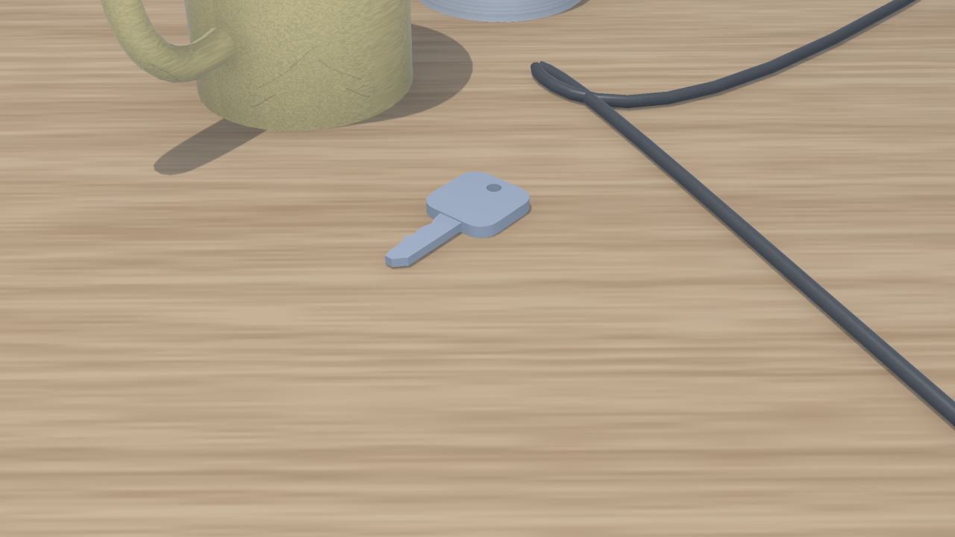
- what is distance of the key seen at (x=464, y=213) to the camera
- roughly 12.4 inches
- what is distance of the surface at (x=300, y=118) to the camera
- roughly 13.9 inches
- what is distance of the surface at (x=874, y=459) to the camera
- roughly 9.7 inches
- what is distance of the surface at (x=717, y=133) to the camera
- roughly 14.0 inches
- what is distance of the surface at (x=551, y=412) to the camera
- roughly 10.2 inches
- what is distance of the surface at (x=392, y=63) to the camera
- roughly 14.2 inches
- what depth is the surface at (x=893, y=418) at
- roughly 10.1 inches
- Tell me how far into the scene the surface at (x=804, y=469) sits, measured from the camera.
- roughly 9.6 inches
